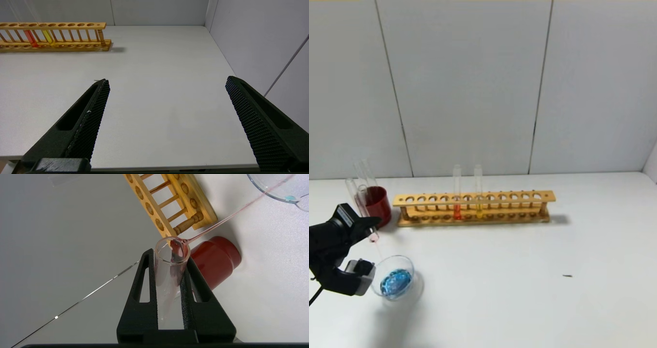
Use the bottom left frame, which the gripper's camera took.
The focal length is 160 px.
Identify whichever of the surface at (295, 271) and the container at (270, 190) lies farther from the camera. the surface at (295, 271)
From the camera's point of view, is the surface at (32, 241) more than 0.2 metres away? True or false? true
